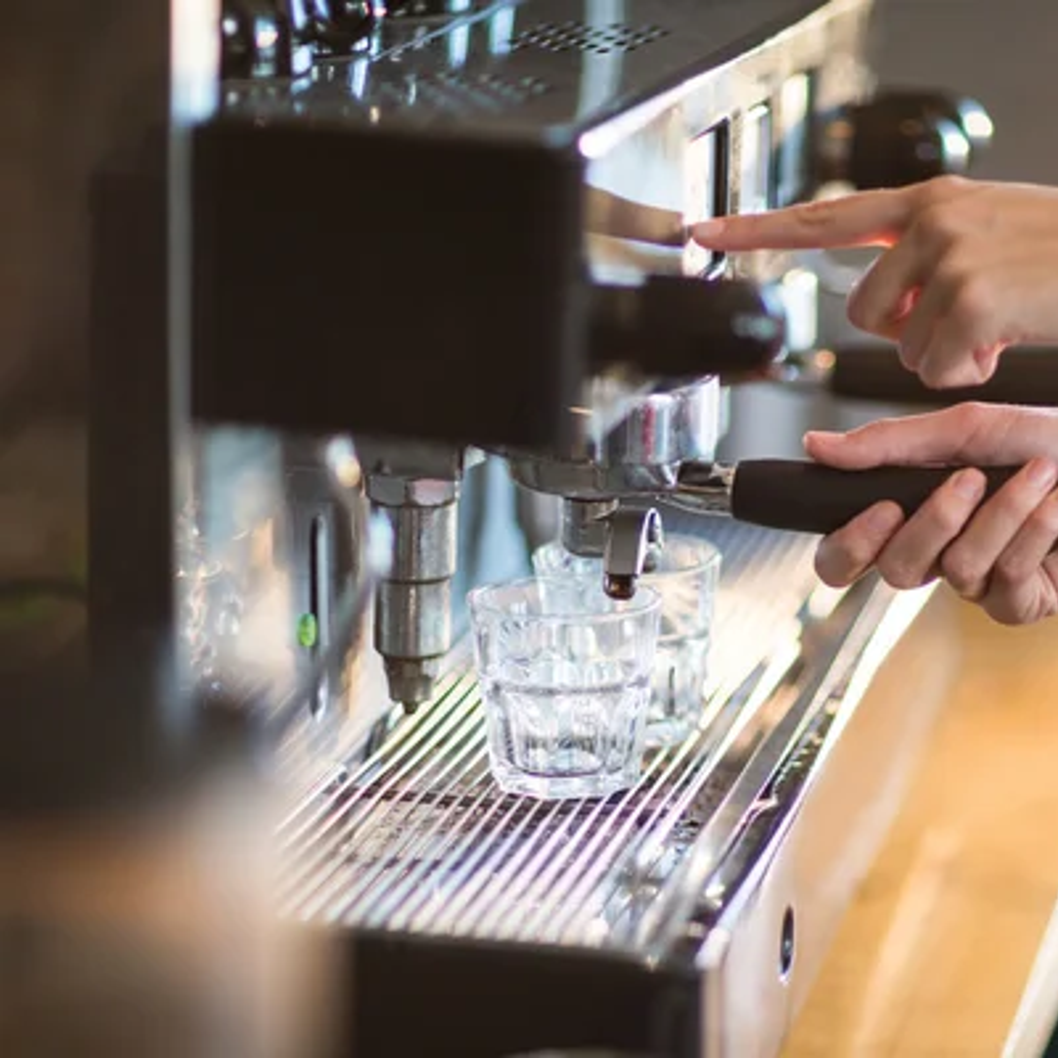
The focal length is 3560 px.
[request] please estimate depth for the clear glass cup at (564, 683)
A: 4 feet B: 35 feet C: 8 feet D: 17 feet
[reply] A
[request] 0.44 feet wide hole, the clear glass cup at (564, 683) pass or not
A: No B: Yes
[reply] B
[request] please estimate depth for the black rubber grip at (1001, 390)
A: 7 feet B: 4 feet C: 3 feet
[reply] B
